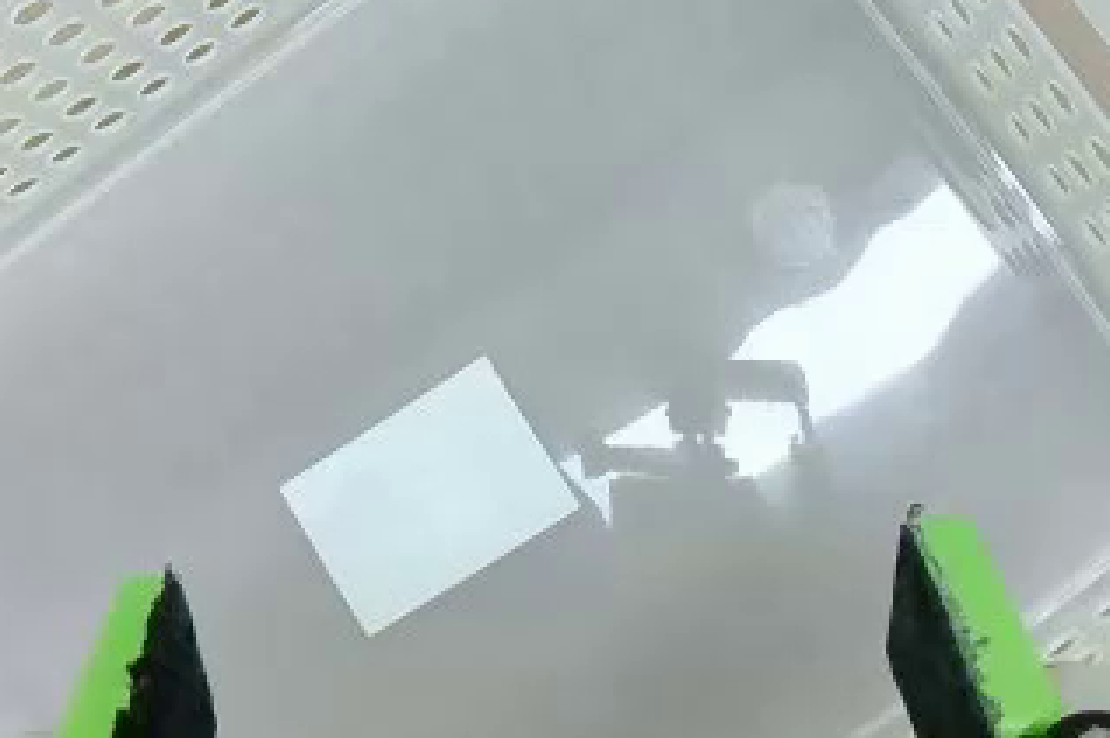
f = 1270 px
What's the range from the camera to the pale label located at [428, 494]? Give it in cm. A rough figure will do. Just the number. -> 24
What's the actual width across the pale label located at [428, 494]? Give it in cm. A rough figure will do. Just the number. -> 3
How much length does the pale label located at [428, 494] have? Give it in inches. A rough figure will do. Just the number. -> 2
